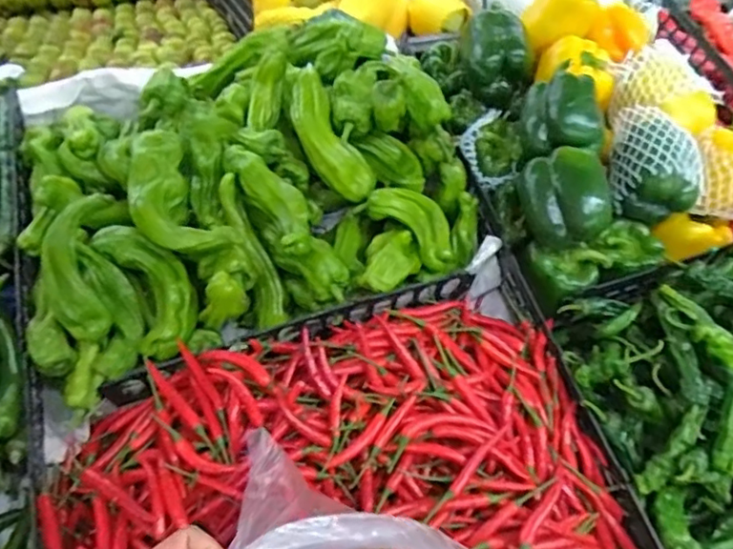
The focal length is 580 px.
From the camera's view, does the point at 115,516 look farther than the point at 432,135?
No

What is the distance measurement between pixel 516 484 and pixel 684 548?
0.475 ft

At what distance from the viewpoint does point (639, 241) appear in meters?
0.685

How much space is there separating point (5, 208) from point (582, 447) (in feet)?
2.159

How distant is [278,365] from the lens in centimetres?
57.0

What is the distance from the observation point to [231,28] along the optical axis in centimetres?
109.6

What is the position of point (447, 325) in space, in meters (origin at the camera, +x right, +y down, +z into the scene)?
(0.085, 0.054, 0.612)

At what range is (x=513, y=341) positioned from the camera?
0.600 metres

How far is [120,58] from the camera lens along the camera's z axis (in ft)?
3.132

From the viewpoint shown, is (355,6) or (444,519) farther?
(355,6)

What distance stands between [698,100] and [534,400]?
0.436 meters

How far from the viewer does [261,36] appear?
748mm

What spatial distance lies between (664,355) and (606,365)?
0.194 ft

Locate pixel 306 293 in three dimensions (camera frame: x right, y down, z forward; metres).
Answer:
(-0.063, 0.020, 0.612)

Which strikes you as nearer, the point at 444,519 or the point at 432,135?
the point at 444,519

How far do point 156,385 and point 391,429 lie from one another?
0.736 ft

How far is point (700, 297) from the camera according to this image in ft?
1.946

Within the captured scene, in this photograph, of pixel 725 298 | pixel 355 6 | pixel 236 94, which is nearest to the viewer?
pixel 725 298

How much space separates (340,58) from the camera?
2.387ft

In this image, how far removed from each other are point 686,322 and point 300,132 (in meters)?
0.454

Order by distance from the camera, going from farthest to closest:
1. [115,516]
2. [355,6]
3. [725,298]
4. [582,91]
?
[355,6] → [582,91] → [725,298] → [115,516]

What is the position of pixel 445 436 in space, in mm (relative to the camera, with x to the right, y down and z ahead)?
(72, 148, 533)

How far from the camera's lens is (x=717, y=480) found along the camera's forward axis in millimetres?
522
